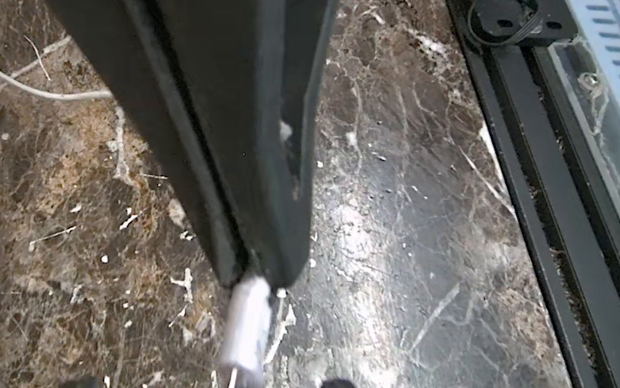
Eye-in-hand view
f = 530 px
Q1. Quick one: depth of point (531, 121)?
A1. I'd estimate 36.0 centimetres.

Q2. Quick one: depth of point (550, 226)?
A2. I'd estimate 33.9 centimetres.

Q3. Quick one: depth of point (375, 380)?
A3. I'd estimate 27.7 centimetres.

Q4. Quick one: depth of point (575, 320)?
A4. I'd estimate 32.1 centimetres.

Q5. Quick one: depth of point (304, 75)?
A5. I'd estimate 11.4 centimetres.

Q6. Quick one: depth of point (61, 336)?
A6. I'd estimate 24.1 centimetres.

